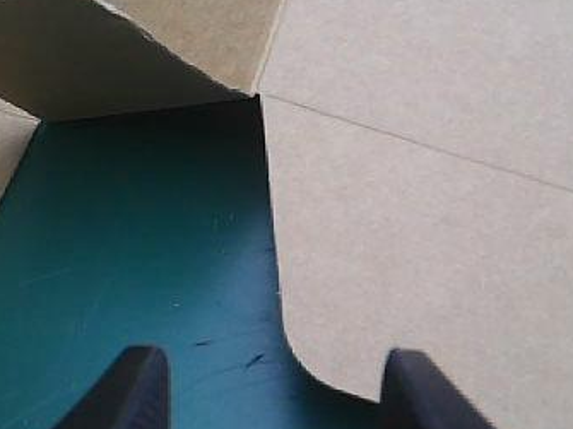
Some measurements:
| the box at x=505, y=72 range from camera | 32.1 centimetres. |
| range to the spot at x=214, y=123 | 33.5 centimetres. |
